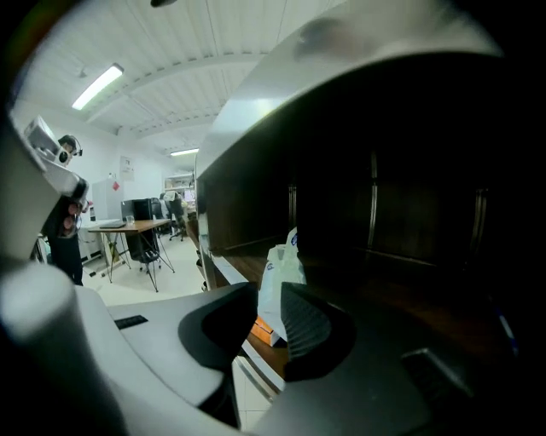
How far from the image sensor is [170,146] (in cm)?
300.8

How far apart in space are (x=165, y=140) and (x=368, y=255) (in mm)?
4560

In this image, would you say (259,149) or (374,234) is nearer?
(259,149)

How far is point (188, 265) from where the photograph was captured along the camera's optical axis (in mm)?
1613

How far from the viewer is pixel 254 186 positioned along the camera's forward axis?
18.85 inches

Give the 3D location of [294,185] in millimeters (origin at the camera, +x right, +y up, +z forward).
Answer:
(101, 158, 596)

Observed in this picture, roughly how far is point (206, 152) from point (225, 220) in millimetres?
233

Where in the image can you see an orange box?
(264, 328)

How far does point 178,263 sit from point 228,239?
1844 millimetres

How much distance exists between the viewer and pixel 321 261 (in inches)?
12.96

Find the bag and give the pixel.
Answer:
[279,267]

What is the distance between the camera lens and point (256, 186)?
483 mm

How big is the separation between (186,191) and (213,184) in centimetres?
384.9

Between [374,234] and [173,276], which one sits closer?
[374,234]

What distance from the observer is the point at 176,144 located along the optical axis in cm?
295.8

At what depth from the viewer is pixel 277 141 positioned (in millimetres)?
143

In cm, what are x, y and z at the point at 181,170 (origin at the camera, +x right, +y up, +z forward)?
(-287.7, 149.0, 338.3)

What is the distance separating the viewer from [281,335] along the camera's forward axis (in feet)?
0.443

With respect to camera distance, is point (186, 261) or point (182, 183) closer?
point (186, 261)
